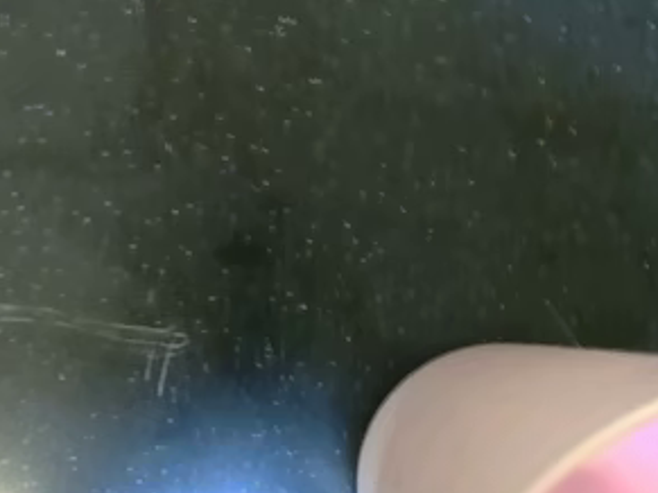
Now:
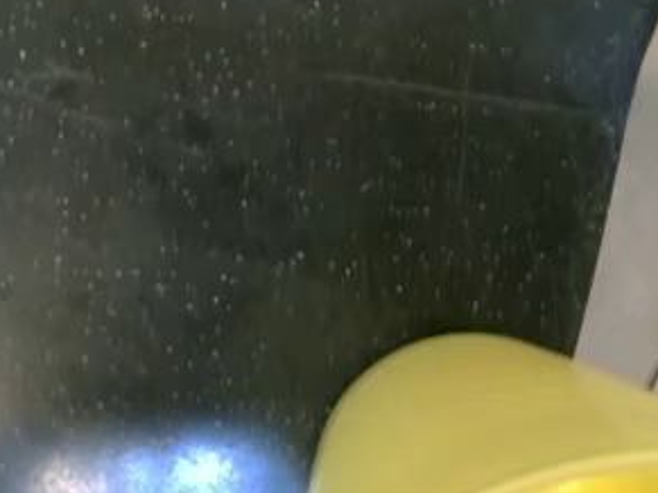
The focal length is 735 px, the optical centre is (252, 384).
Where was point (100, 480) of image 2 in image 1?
out of view
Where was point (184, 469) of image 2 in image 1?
out of view
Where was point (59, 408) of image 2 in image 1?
out of view
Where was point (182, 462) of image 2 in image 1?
out of view
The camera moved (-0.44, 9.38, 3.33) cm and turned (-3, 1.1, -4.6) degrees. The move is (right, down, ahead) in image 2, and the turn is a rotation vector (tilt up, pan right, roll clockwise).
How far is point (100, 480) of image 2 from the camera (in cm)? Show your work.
In image 1: out of view, so can't triangulate
Depth ≈ 15.0 cm
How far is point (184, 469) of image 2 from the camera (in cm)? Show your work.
In image 1: out of view, so can't triangulate
Depth ≈ 15.1 cm
